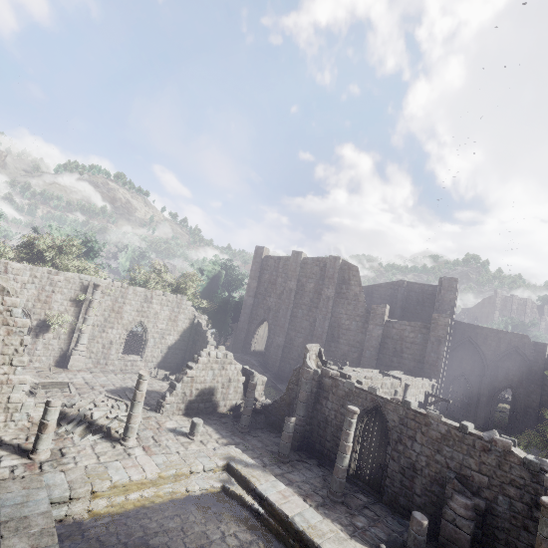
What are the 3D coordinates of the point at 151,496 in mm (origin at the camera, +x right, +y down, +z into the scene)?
(-4618, 8475, 12010)

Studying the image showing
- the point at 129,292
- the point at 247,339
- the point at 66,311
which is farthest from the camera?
the point at 247,339

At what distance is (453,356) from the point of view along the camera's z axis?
33887 mm

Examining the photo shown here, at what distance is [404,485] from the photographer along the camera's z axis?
14.6m

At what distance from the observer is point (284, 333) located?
109 feet

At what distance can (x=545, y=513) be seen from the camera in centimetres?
948

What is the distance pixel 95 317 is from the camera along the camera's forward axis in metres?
24.3

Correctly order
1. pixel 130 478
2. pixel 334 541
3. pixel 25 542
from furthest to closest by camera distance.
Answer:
pixel 130 478, pixel 334 541, pixel 25 542

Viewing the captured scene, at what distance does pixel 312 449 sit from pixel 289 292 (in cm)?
1740

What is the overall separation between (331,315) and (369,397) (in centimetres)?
1461

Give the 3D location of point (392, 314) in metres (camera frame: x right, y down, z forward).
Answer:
(13.74, 4.83, 37.26)

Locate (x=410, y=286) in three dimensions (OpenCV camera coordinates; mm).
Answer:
(15776, 1580, 37164)

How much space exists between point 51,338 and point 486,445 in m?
26.6

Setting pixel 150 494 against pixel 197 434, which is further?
pixel 197 434

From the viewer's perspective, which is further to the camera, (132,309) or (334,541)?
(132,309)

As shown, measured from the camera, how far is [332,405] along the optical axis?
18.1 metres

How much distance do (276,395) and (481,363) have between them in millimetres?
21473

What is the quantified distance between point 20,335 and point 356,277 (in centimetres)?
2567

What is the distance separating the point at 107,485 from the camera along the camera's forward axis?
37.1 ft

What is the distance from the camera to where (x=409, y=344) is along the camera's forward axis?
2741 cm

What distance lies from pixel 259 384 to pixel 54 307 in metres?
15.8

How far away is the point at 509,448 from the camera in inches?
485
